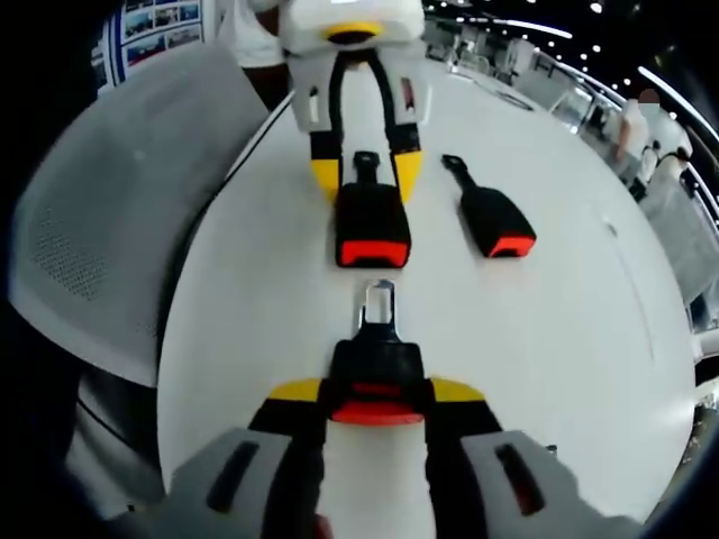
[request] Let me know how far beyond the surface at (284, 307) the surface at (570, 273) sits along the viewing direction. No need to be exact.
[reply] 3 centimetres
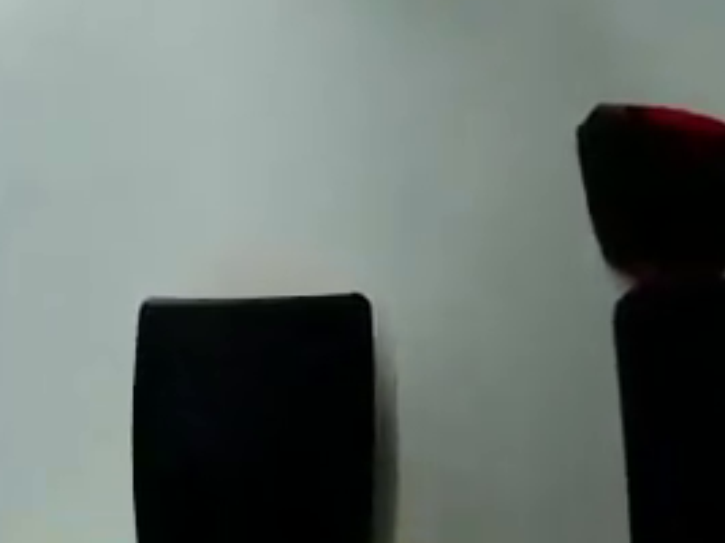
[request] Let me know how far beyond the surface at (229, 316) the surface at (1, 47) sits along the viewing direction. No need to be exact.
[reply] 7 centimetres
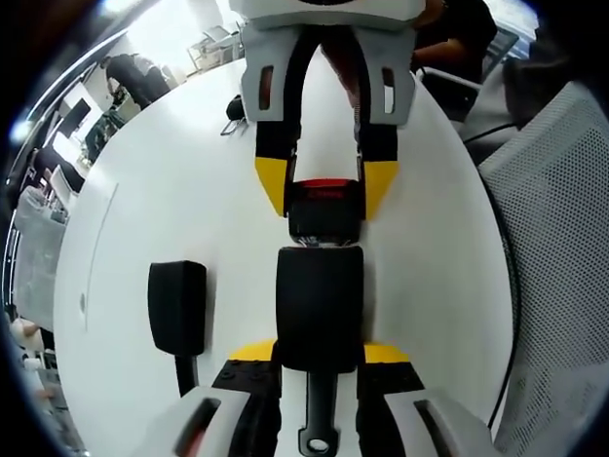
[request] Let me know how far beyond the surface at (430, 113) the surface at (169, 162) sits along the viewing direction. No need to be exact.
[reply] 4 centimetres
